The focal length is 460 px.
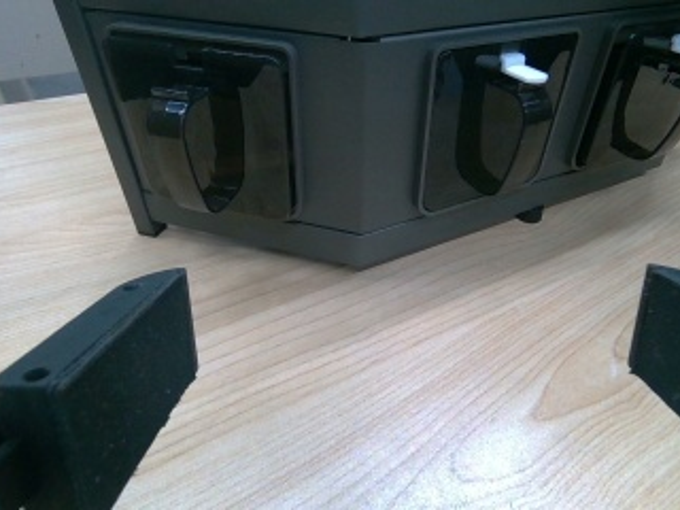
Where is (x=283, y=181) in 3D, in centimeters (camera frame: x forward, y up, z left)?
(20.8, 3.3, 2.5)

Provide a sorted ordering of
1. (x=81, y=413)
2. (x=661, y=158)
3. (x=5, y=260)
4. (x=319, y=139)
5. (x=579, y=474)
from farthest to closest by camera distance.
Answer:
(x=661, y=158) > (x=5, y=260) > (x=319, y=139) > (x=579, y=474) > (x=81, y=413)

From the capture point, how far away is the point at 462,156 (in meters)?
0.220

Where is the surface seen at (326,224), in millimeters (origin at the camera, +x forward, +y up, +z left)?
(229, 15, 6)

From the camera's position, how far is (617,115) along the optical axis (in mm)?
240

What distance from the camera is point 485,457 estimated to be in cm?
16.7

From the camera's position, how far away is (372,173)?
0.672 feet

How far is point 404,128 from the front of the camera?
0.650 ft

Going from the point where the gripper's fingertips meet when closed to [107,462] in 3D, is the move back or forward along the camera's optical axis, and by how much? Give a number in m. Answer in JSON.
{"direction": "back", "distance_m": 0.046}

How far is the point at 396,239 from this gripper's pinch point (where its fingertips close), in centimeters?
12.8

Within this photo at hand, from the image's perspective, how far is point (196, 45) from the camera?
0.603ft

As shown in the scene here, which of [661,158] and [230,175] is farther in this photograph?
[661,158]

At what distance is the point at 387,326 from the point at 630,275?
0.141 metres

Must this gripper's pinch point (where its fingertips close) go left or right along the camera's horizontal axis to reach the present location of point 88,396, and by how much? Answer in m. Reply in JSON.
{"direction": "left", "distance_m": 0.049}

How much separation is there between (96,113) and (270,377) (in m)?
0.152

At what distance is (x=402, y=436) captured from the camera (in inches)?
6.88

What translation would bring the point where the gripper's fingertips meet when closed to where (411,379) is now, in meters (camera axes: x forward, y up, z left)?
(0.082, -0.045, -0.015)

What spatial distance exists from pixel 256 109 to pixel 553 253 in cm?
18.2

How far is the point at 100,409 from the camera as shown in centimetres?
6.6

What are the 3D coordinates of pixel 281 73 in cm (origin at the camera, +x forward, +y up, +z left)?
(17.8, 7.0, 2.2)

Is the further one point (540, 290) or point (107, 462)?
point (540, 290)

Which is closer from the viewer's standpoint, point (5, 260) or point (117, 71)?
point (117, 71)

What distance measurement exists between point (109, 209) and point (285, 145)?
16.5cm

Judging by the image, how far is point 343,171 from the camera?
20.5 centimetres

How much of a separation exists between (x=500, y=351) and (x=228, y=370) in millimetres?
121

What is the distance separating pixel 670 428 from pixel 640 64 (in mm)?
175

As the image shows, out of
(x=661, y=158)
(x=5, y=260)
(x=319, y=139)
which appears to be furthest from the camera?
(x=661, y=158)
